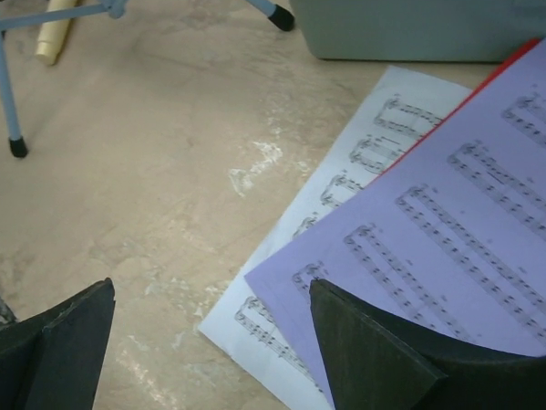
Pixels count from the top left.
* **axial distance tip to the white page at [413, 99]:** 22.9 cm
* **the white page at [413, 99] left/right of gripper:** right
